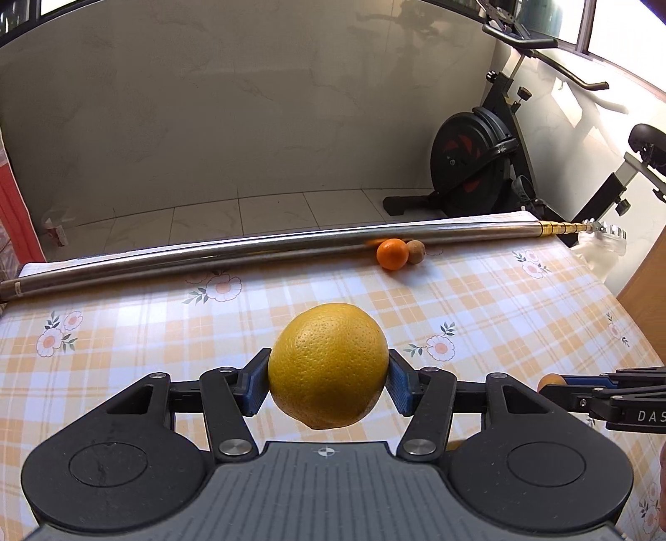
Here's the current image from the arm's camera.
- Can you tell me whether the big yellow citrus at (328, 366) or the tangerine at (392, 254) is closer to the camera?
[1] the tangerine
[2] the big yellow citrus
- [2] the big yellow citrus
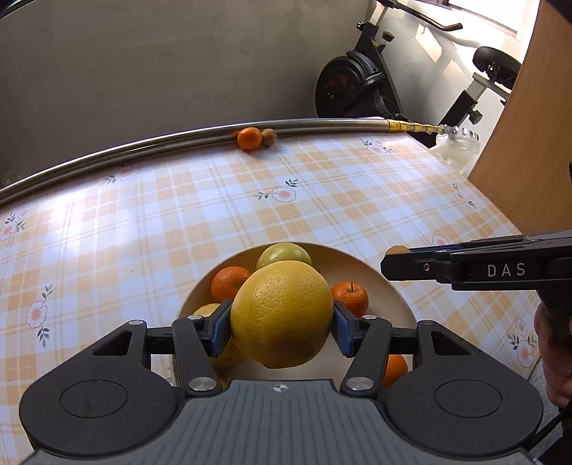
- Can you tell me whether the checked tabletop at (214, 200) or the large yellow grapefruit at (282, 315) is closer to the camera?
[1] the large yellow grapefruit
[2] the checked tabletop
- [1] the large yellow grapefruit
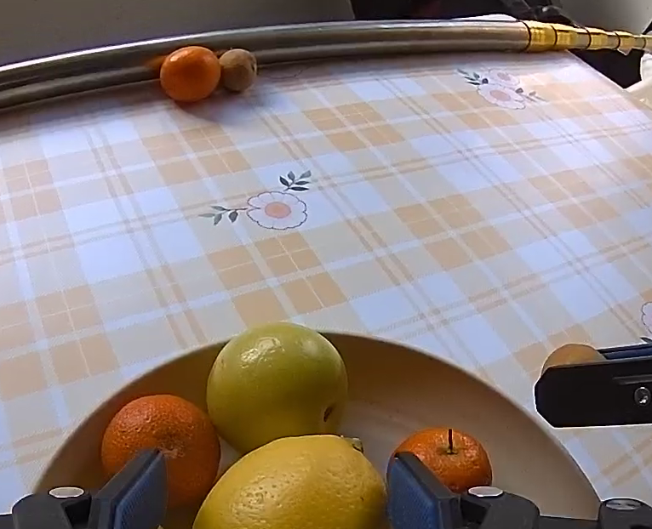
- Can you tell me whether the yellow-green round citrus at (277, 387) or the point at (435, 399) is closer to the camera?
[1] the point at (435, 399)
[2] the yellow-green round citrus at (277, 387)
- [2] the yellow-green round citrus at (277, 387)
